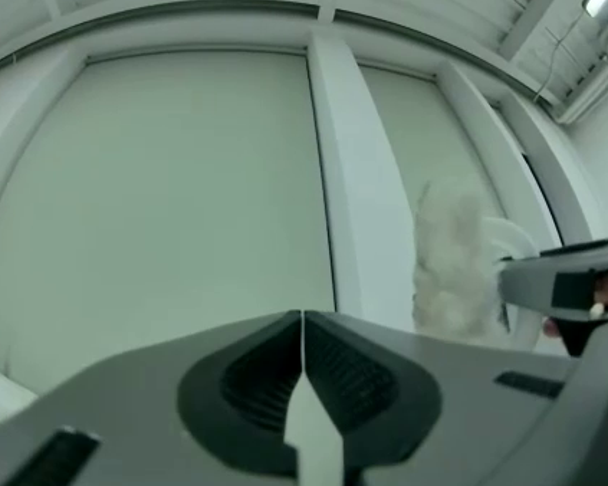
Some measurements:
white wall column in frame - 1
